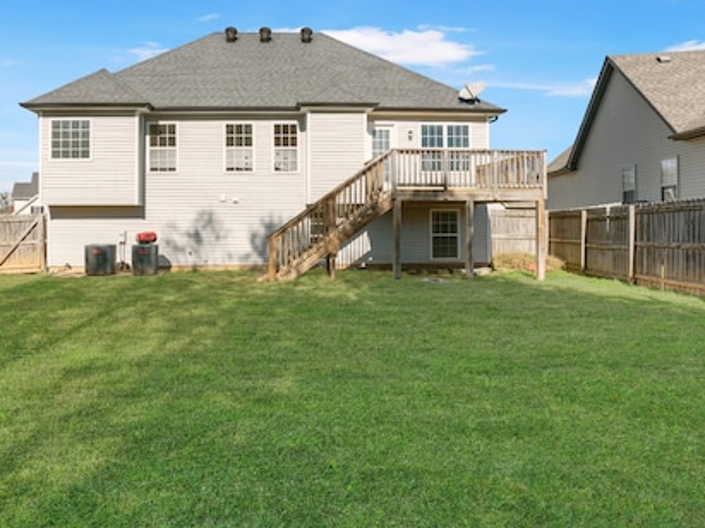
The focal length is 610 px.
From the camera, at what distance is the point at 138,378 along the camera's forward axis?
5356 millimetres

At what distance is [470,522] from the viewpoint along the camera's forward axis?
2983mm

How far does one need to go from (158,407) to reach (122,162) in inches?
547

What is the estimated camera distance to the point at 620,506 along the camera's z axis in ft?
10.7

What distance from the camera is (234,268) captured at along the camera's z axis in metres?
18.1

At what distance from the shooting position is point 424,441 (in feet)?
13.2

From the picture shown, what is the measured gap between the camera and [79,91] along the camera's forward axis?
1657 cm

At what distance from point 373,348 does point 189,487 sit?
3916 mm

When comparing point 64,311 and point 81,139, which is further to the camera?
point 81,139

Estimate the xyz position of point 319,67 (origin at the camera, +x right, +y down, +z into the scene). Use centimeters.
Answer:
(-111, -658, 2007)

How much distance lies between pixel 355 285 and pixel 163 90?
30.2ft

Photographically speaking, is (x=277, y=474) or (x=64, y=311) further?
(x=64, y=311)

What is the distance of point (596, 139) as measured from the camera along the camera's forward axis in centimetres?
2517

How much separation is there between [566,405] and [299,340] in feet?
10.8

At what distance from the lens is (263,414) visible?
4.44 meters

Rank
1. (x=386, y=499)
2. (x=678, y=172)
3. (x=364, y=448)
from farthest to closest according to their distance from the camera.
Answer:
1. (x=678, y=172)
2. (x=364, y=448)
3. (x=386, y=499)

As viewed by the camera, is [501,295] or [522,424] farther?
[501,295]

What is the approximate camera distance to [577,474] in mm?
3627

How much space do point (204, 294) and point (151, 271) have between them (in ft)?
18.2

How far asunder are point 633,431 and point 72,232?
54.9 ft

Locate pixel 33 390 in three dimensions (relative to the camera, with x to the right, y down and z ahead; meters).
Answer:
(-2.66, 1.06, 4.87)

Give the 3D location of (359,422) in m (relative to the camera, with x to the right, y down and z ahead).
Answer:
(0.03, 1.09, 4.33)

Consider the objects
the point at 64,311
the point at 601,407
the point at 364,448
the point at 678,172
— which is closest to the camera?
the point at 364,448
